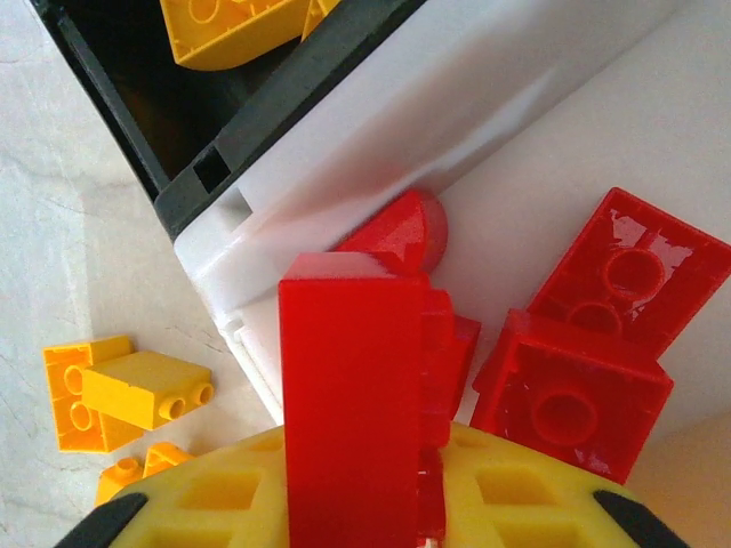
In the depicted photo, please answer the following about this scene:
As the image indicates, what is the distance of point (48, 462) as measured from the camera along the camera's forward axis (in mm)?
240

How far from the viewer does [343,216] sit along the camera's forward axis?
10.7 centimetres

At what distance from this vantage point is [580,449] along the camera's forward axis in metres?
0.095

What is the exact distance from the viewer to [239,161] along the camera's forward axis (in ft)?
0.278

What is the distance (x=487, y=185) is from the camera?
141mm

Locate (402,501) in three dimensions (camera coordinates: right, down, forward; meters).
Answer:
(0.006, 0.031, 0.061)

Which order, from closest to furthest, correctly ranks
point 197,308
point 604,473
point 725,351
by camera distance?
point 604,473, point 725,351, point 197,308

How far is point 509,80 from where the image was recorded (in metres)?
0.090

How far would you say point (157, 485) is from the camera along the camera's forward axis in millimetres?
65

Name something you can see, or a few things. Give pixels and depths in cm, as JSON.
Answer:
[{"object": "white bin", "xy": [594, 114], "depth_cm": 12.8}]

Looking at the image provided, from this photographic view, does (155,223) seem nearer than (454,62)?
No

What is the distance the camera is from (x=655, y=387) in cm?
8.8

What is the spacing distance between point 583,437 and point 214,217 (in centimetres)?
8.8

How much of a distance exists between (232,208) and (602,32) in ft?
0.289

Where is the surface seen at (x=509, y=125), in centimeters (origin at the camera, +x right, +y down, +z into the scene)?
(4.0, -4.0, 11.9)

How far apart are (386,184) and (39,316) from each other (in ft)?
0.724

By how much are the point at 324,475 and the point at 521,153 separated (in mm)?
113

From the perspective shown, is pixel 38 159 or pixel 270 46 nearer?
pixel 270 46
